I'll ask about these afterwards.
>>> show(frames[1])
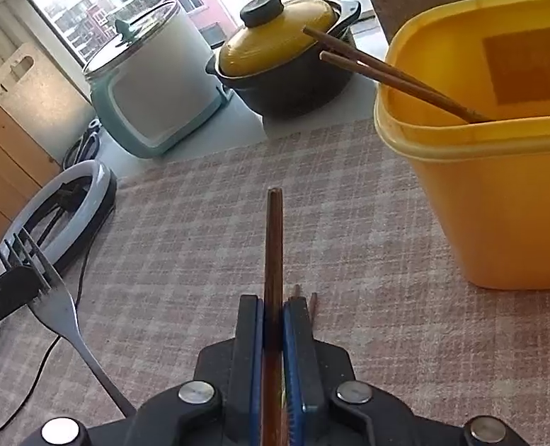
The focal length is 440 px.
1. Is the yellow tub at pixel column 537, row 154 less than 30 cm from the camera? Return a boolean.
True
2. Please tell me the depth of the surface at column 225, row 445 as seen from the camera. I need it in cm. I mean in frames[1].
Roughly 7.2 cm
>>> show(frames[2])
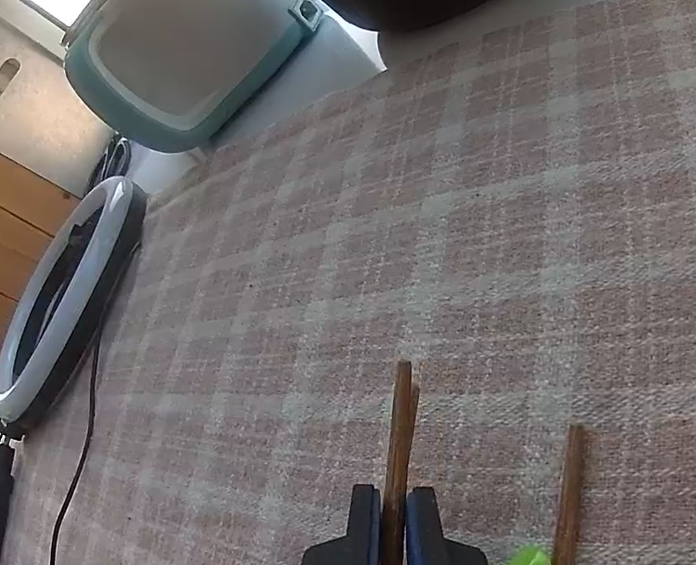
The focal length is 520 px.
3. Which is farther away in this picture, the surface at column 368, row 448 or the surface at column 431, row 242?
The surface at column 431, row 242
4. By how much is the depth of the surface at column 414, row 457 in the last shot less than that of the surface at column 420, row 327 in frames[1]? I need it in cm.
11.4 cm
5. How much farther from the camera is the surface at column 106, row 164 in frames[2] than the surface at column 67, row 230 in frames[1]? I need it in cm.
8.2 cm
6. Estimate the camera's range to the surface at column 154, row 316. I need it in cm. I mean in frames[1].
Roughly 38.6 cm
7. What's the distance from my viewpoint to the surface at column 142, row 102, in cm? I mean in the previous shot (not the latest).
Roughly 52.1 cm
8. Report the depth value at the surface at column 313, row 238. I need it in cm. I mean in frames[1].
Roughly 35.3 cm
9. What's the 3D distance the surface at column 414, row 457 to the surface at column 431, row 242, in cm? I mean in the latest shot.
Roughly 7.7 cm
